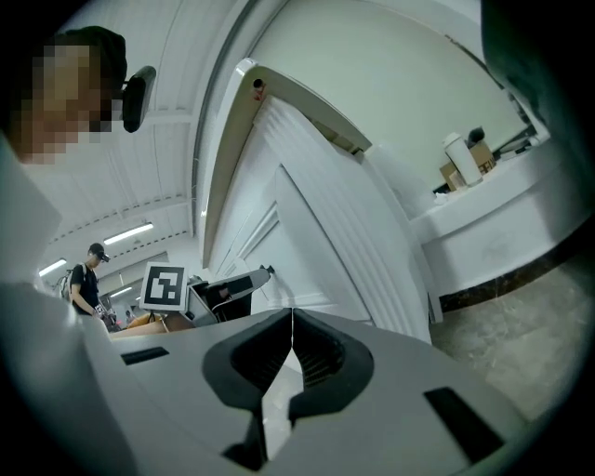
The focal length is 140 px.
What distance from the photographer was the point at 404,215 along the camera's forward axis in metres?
0.410

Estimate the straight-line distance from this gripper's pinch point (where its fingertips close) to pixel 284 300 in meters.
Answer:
0.166

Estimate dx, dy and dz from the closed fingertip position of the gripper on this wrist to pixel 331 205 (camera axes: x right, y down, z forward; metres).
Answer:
(0.044, -0.088, 0.033)

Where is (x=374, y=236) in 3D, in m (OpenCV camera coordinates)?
(0.074, -0.003, 0.123)

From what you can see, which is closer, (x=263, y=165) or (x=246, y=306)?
(x=263, y=165)

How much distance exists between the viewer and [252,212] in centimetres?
24.1

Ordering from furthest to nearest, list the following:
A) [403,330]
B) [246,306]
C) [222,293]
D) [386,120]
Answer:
[386,120] > [246,306] > [222,293] > [403,330]

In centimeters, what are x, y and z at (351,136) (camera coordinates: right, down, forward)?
(15.6, -28.9, 32.5)

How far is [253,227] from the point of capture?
0.829 ft

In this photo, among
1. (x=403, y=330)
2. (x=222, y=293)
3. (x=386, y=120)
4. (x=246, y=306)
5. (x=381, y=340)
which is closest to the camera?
(x=381, y=340)

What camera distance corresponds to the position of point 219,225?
402mm

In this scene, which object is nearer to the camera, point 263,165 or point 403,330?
point 403,330

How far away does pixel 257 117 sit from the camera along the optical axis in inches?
6.32

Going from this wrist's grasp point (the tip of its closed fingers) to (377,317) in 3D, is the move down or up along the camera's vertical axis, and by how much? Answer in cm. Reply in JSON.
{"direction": "down", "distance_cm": 3.7}

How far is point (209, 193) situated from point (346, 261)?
0.302m

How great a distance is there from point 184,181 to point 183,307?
3.411 m

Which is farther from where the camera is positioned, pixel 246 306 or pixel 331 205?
pixel 246 306

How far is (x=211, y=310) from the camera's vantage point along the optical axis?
175 mm

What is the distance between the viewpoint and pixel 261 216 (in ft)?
0.726

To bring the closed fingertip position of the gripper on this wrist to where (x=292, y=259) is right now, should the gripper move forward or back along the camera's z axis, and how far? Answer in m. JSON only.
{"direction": "forward", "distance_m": 0.103}

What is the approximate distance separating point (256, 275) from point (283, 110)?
24.0cm

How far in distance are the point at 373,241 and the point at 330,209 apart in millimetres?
53

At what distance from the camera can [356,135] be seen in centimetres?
32.7

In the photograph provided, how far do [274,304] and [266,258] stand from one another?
10.6 cm

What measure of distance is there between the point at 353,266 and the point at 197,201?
347.4cm

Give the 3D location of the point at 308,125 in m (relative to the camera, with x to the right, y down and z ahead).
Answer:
(0.016, -0.144, 0.147)

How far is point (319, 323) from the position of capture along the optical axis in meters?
0.082
